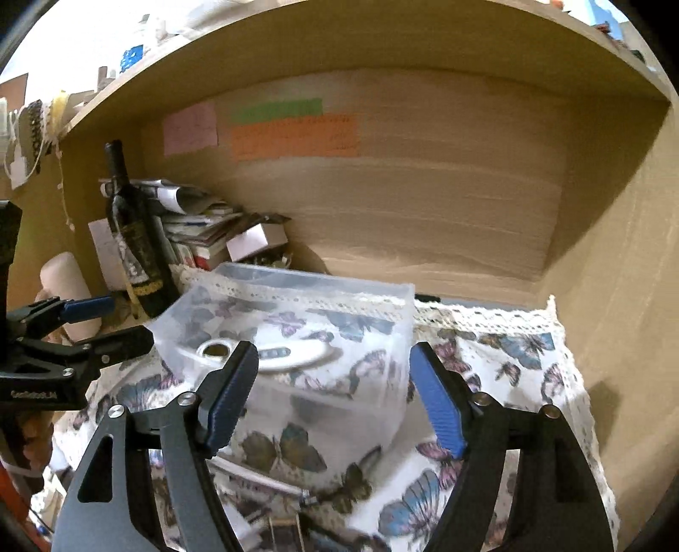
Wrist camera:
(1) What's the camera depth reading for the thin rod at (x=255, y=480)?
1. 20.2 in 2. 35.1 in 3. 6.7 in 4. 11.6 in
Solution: 3
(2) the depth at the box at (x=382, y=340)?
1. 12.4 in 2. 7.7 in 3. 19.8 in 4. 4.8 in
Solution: 1
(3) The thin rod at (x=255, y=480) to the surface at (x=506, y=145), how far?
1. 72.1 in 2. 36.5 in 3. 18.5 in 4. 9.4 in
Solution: 3
